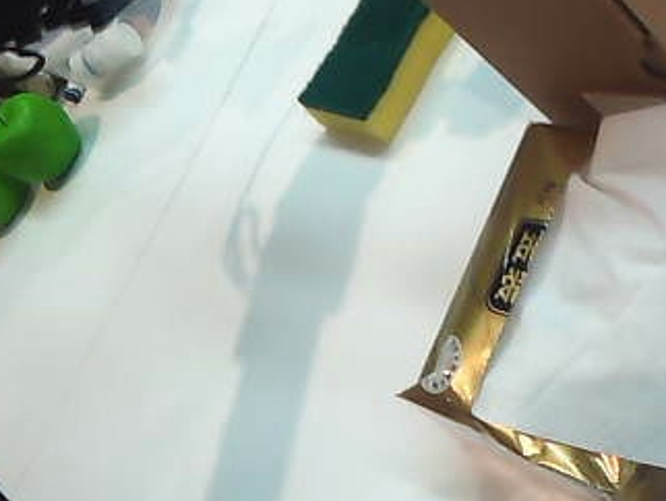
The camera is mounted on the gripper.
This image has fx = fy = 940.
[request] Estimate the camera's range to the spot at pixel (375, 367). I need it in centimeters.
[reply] I'd say 48.3 cm.
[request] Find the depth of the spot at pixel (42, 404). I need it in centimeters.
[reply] Close to 70.3 cm.
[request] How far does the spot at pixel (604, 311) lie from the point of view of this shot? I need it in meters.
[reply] 0.334 m from the camera.
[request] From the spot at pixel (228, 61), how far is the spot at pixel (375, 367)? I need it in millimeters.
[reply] 354 mm
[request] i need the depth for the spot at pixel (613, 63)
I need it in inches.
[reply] Approximately 13.4 in.
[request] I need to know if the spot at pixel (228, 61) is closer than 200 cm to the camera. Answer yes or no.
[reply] yes
